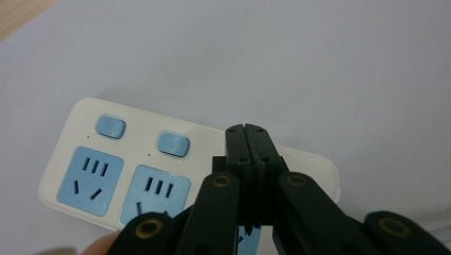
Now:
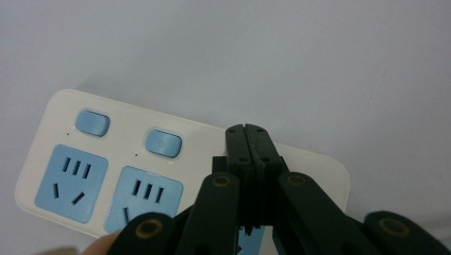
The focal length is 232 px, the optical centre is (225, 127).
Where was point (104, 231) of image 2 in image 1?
[119, 223]
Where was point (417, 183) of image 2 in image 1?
[403, 182]
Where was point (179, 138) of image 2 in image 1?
[187, 140]
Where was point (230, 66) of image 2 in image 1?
[232, 78]
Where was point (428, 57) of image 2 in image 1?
[408, 71]
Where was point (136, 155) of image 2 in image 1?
[149, 155]
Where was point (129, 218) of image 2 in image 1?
[141, 212]
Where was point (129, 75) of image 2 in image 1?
[141, 87]
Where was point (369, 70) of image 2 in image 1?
[357, 82]
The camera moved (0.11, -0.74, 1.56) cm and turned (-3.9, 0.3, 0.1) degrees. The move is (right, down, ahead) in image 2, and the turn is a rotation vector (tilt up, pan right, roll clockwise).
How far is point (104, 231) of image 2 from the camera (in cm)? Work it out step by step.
In image 1: (119, 223)
Lens distortion: small
With the camera's turn undone = (119, 223) rotated by (3.9, -0.3, -0.1) degrees = (120, 205)
Parallax in y = 205 - 231 = -26 px
Pixels from centre = 205 - 127 = 78 px
Depth = (focal length * move down - pixels from centre * move ahead) / parallax = (232 * (-0.74) - 78 * 1.56) / (-26) = (-171.68 - 121.68) / (-26) = -293.36 / (-26) = 11.3 cm
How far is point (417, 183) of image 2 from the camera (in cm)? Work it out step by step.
In image 1: (403, 182)
Lens distortion: small
With the camera's turn undone = (403, 182) rotated by (3.9, -0.3, -0.1) degrees = (399, 165)
Parallax in x = 399 - 417 = -18 px
Pixels from centre = 399 - 225 = 174 px
Depth = (focal length * move right - pixels from centre * move ahead) / parallax = (232 * 0.11 - 174 * 1.56) / (-18) = (25.52 - 271.44) / (-18) = -245.92 / (-18) = 13.7 cm
